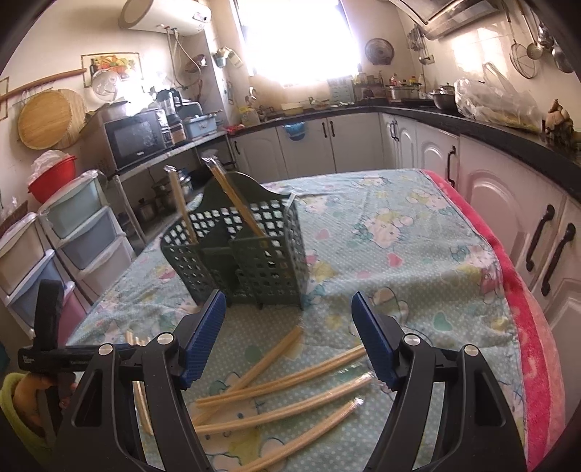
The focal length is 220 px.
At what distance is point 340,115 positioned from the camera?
1.486 m

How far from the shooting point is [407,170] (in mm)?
577

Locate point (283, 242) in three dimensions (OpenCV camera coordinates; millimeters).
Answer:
(-6, 4, 220)

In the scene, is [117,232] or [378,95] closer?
[117,232]

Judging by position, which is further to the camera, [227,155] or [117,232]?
[227,155]

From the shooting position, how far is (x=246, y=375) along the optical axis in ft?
0.655

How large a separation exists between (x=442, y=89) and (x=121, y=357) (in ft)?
4.223

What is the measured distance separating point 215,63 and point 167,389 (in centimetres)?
245.3

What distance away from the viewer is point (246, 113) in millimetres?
1932

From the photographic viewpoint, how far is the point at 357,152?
1.620 metres

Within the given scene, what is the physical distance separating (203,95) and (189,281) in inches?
85.38

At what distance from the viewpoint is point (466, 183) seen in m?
0.441

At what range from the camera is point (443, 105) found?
1.950 ft

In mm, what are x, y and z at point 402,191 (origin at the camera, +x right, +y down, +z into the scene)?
(270, -113, 473)

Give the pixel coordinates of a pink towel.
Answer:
(523, 309)

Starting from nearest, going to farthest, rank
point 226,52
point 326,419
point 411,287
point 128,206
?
point 326,419 → point 411,287 → point 128,206 → point 226,52

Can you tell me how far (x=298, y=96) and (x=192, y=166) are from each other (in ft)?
4.084

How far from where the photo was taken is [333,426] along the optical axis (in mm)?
136
